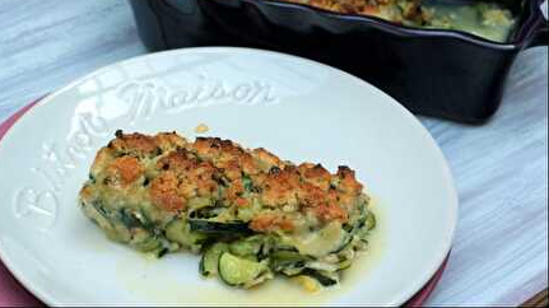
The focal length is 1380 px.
nearest pick (the zucchini slice at pixel (219,227), the point at (263,138))	zucchini slice at pixel (219,227)
range the point at (125,140) to the serving of zucchini gratin at pixel (227,208) (centimetres)	7.9
true distance the point at (287,127) to the zucchini slice at pixel (219,227) (centimetres)	13.5
viewer distance to the serving of zucchini gratin (centimetres)	73.0
